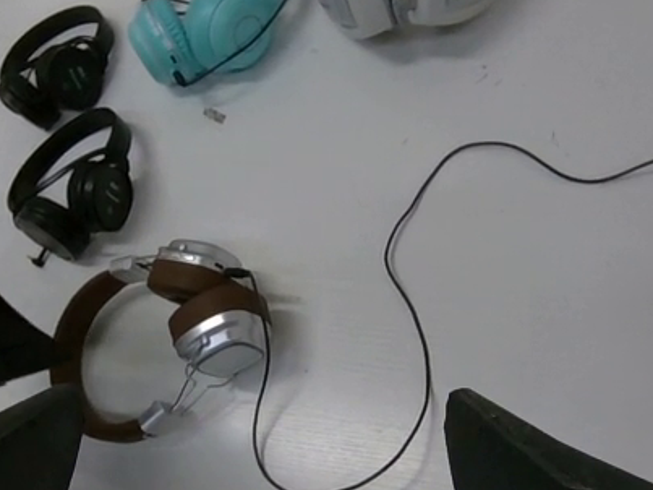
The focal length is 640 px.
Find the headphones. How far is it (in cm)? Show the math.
Pixel: (70, 67)
Edges: (12, 111), (109, 25)
Size in pixels = sqrt((109 - 12)^2 + (111 - 25)^2) = 130 px
Real size: about 14.9 cm
Depth = focal length * real size / size in pixels = 640 * 14.9 / 130 = 73.4 cm
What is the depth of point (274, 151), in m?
0.587
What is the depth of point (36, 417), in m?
0.123
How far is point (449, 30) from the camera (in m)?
0.554
